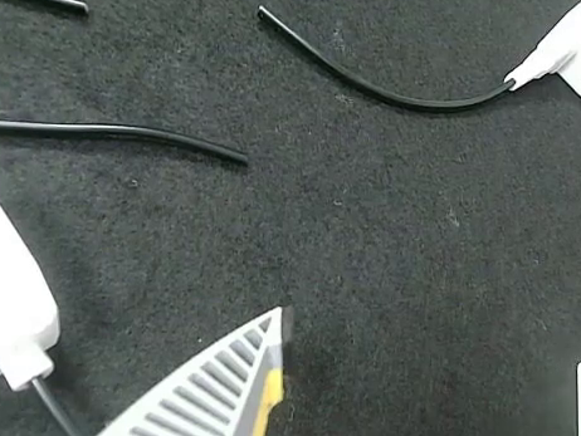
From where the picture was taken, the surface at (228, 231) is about 18 centimeters away.
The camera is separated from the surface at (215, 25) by 22 centimeters.
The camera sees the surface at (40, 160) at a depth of 17 centimeters.
